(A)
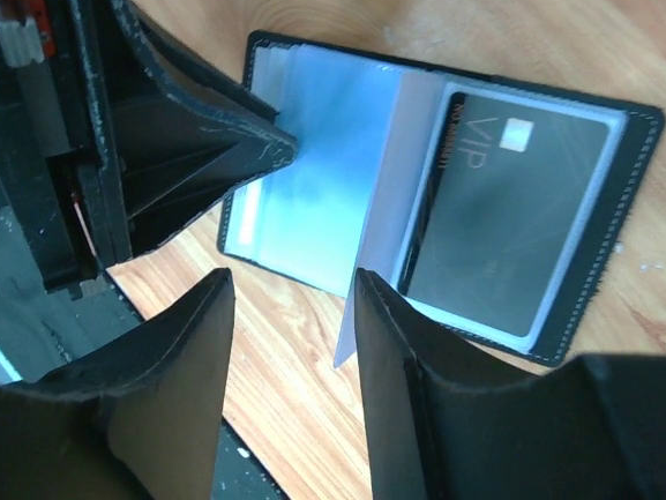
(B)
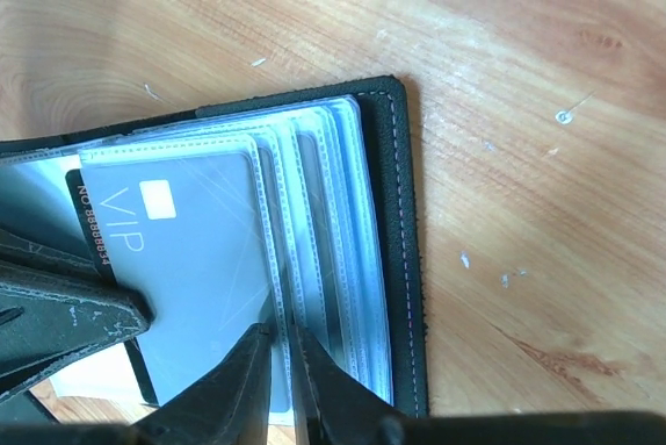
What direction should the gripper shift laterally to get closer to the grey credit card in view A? right
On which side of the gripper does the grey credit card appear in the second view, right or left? left
